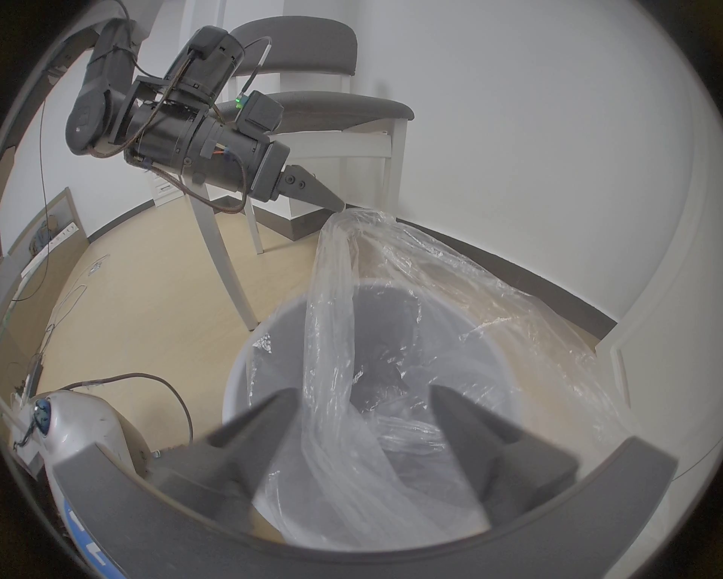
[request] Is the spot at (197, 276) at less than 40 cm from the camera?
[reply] No
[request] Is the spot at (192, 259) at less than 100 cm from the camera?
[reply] Yes
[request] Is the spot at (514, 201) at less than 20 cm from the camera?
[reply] No
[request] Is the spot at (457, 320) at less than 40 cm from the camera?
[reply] Yes
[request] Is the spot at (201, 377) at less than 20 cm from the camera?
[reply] No
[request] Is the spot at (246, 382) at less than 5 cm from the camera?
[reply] No
